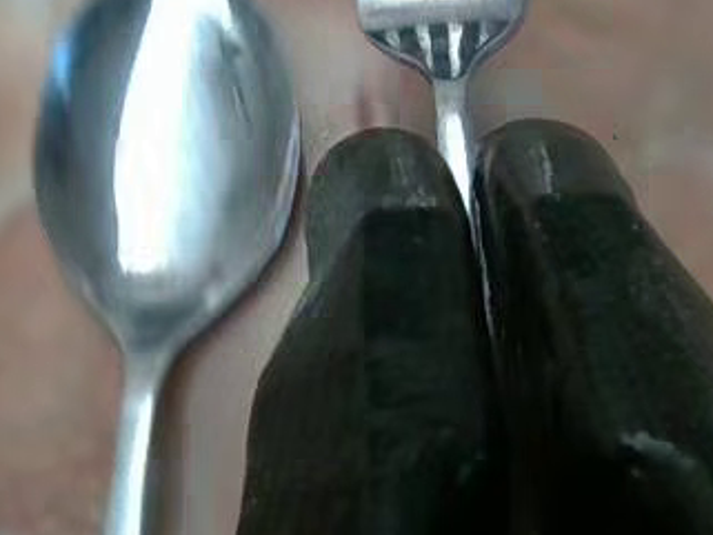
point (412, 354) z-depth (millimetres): 64
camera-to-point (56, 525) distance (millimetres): 121
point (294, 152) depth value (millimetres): 133
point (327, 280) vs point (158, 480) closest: point (327, 280)
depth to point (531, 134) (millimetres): 96
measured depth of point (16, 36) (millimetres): 157
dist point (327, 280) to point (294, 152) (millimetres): 60
